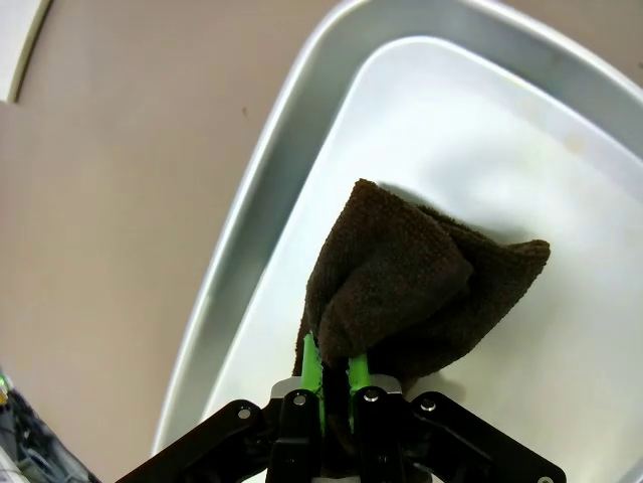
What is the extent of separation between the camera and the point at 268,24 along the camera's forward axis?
0.159 meters

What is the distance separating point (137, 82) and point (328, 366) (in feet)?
0.631

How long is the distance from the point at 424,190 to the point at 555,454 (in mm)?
155

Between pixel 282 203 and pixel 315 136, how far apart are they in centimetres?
3.2

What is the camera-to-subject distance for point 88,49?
19.8 cm

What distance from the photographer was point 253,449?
0.295 ft

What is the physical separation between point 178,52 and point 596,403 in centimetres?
29.0

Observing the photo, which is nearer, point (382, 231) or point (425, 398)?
point (425, 398)

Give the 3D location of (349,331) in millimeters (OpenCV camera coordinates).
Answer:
(9, 28, 120)

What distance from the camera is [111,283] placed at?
0.705 ft

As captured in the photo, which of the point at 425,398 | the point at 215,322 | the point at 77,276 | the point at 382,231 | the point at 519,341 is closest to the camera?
the point at 425,398

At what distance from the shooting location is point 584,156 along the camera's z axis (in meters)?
0.124

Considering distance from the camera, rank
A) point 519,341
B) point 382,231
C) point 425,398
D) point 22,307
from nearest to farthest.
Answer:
1. point 425,398
2. point 382,231
3. point 519,341
4. point 22,307

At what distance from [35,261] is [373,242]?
0.291m

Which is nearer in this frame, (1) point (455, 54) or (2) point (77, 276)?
(1) point (455, 54)

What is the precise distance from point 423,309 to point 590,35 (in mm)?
148

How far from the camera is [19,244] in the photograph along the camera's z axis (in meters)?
0.254

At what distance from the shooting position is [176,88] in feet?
0.587

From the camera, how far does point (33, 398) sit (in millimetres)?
300

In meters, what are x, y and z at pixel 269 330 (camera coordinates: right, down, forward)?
(-0.026, 0.041, 0.178)

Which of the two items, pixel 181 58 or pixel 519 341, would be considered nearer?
pixel 519 341

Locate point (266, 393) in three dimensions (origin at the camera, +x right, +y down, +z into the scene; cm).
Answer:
(-2.9, 7.8, 18.5)

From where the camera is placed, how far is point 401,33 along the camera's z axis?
135 millimetres
